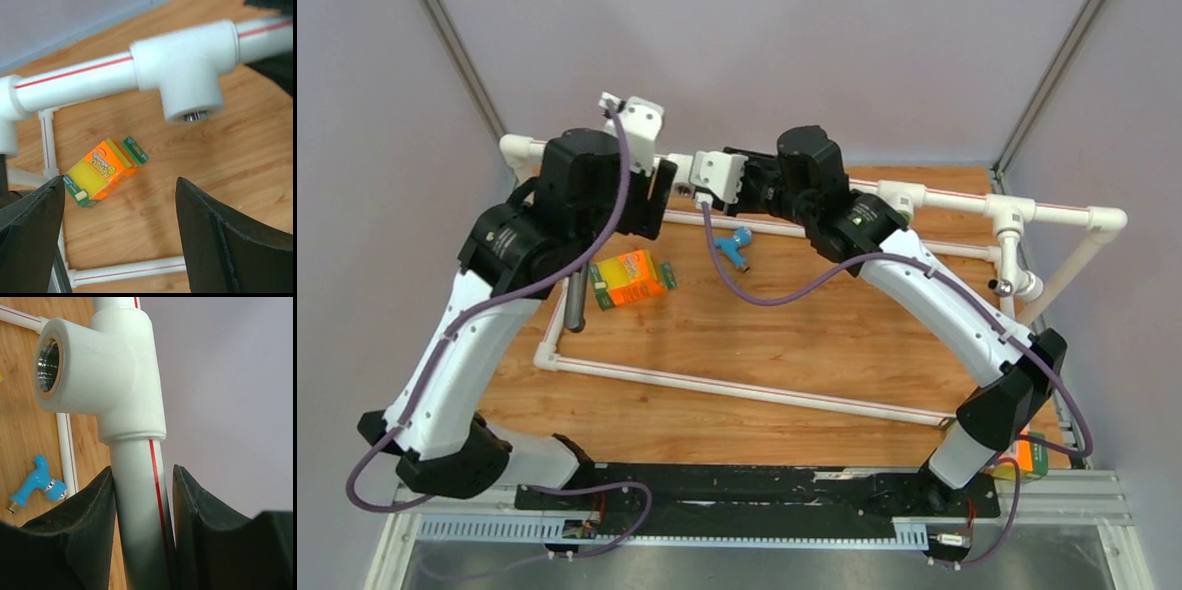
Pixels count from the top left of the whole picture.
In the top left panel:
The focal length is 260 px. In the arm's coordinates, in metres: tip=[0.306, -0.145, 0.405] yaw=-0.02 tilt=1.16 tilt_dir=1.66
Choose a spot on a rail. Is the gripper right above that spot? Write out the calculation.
Rail: at (72, 70)
Going straight down, the gripper lands at: (167, 208)
Error right in the image ≈ -0.035 m
Error up in the image ≈ 0.076 m
Image right, in the arm's axes = (cos(yaw), sin(yaw)) = (cos(-0.02), sin(-0.02)) = (1.000, -0.020)
Image up, in the arm's axes = (-sin(yaw), cos(yaw)) = (0.020, 1.000)
Move = error right × image right + error up × image up = -0.035 × (1.000, -0.020) + 0.076 × (0.020, 1.000) = (-0.033, 0.077) m
Target = tip + move = (0.306, -0.145) + (-0.033, 0.077) = (0.273, -0.068) m
Length of the move = √((-0.033)² + 0.077²) = 0.084 m
Lined up (within 0.02 m)? 0.084 ≥ 0.02, so no
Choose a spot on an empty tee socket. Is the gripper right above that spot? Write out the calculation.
Empty tee socket: at (185, 70)
Going straight down, the gripper lands at: (167, 208)
Error right in the image ≈ 0.040 m
Error up in the image ≈ 0.067 m
Image right, in the arm's axes = (cos(yaw), sin(yaw)) = (cos(-0.02), sin(-0.02)) = (1.000, -0.020)
Image up, in the arm's axes = (-sin(yaw), cos(yaw)) = (0.020, 1.000)
Move = error right × image right + error up × image up = 0.040 × (1.000, -0.020) + 0.067 × (0.020, 1.000) = (0.041, 0.066) m
Target = tip + move = (0.306, -0.145) + (0.041, 0.066) = (0.347, -0.079) m
Length of the move = √(0.041² + 0.066²) = 0.078 m
Lined up (within 0.02 m)? 0.078 ≥ 0.02, so no
